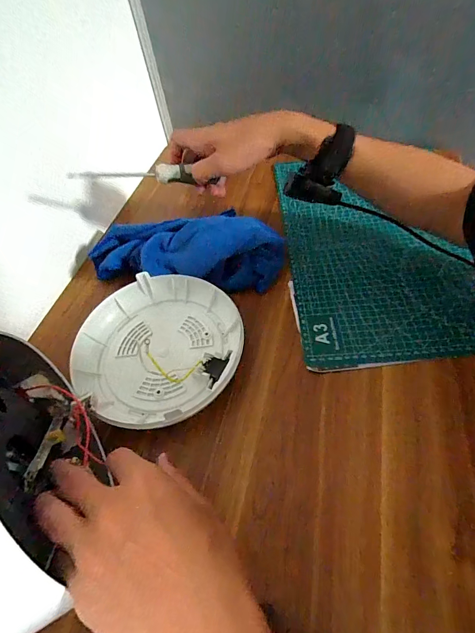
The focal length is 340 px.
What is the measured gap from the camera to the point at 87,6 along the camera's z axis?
616 millimetres

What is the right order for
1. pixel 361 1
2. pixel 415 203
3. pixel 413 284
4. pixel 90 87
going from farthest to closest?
1. pixel 90 87
2. pixel 413 284
3. pixel 415 203
4. pixel 361 1

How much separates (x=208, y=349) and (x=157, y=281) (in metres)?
0.126

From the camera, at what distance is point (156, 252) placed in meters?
0.480

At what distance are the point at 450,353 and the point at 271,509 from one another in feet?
0.875

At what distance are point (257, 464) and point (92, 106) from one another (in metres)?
0.814

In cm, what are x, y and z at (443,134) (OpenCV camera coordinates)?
(33.7, -29.9, 53.8)

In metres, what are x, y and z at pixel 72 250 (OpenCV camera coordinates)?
(-0.273, -0.110, 0.560)

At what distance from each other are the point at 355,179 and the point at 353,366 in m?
0.227

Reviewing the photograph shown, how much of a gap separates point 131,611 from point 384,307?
397 mm

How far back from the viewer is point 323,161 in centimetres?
39.2

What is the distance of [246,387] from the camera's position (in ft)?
1.323

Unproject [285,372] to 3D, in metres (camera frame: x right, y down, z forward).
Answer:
(0.058, 0.067, 0.403)

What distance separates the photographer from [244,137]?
373 mm

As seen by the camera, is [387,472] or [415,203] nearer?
[387,472]

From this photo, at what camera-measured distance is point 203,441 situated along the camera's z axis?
0.367 meters

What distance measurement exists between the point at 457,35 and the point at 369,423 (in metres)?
0.446

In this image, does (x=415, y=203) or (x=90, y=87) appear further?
(x=90, y=87)

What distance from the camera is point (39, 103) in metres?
0.712

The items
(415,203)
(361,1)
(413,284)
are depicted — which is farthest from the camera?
(413,284)

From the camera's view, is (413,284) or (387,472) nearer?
(387,472)

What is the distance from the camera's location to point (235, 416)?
38.2 centimetres

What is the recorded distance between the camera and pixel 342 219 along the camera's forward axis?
551 millimetres
